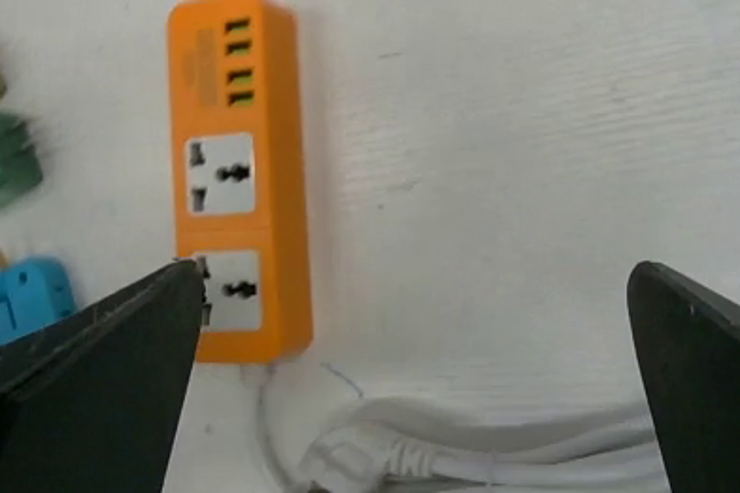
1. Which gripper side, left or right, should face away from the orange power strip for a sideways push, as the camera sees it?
Right
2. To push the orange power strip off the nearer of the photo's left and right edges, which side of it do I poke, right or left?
Right
